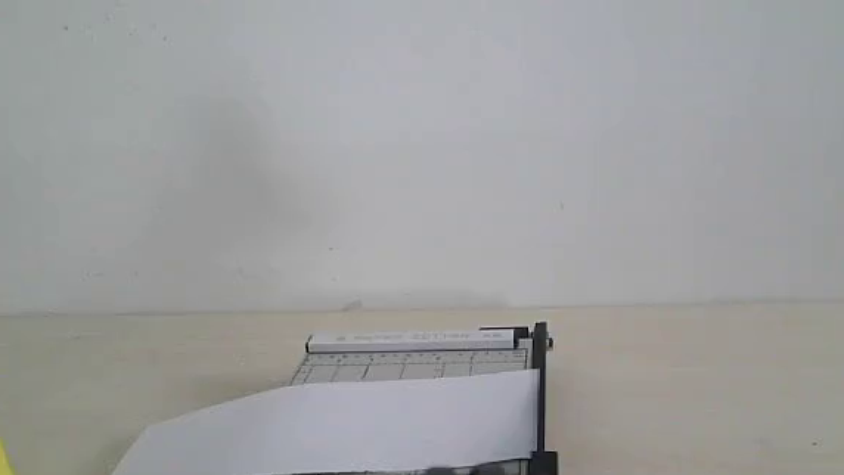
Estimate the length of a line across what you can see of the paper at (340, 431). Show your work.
Actual span ≈ 27.5 cm
Opposite edges: (118, 465), (535, 403)
Span in the image = √((535 - 118)² + (465 - 403)²) = 422 px
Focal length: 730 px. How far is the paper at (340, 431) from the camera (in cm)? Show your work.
Distance from the camera = focal length · actual span / span in the image = 730 · 27.5 / 422 = 47.6 cm
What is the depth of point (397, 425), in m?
0.466
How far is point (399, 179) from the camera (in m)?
0.663
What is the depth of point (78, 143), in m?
0.688
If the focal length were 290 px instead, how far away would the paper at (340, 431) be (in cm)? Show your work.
Distance from the camera = focal length · actual span / span in the image = 290 · 27.5 / 422 = 18.9 cm
